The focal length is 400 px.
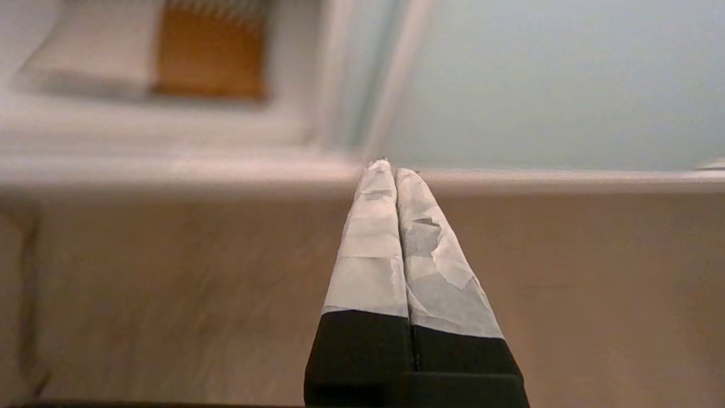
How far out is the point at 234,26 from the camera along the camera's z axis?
81.4 centimetres

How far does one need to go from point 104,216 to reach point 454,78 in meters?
0.725

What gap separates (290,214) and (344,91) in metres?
0.334

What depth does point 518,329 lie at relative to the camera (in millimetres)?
863

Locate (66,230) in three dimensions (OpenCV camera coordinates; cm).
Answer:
(-58.8, 5.3, 77.8)

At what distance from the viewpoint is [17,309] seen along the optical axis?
705 millimetres

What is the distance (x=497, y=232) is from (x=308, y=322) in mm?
486

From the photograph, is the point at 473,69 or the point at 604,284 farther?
the point at 604,284

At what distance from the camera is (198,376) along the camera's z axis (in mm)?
710

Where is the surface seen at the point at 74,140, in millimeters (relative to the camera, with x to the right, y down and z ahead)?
(-573, -126, 781)

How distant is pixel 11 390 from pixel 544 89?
3.287 feet

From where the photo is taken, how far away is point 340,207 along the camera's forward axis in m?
0.895

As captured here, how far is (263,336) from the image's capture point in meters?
0.756

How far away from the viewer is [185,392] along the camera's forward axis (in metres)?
0.695

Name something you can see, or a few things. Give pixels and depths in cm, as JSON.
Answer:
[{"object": "door", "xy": [578, 68], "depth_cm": 61.2}]

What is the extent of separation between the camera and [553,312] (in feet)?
2.940
